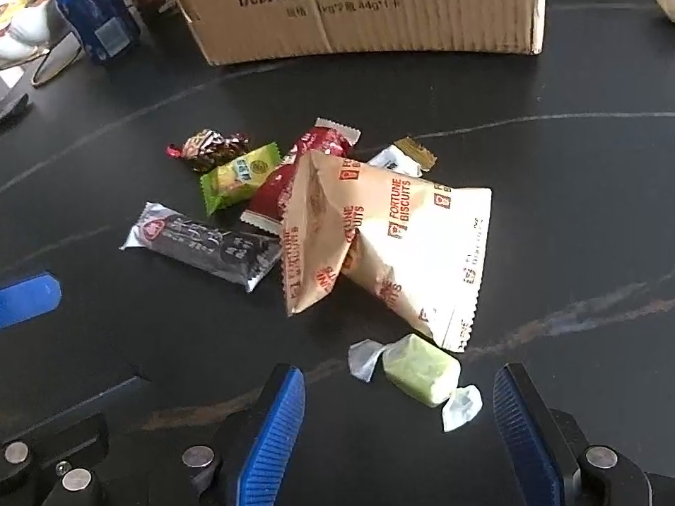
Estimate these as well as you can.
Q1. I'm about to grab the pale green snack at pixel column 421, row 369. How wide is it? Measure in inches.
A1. about 0.8in

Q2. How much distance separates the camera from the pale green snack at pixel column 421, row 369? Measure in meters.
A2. about 0.147m

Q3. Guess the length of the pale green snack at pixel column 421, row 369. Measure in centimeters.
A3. about 2.8cm

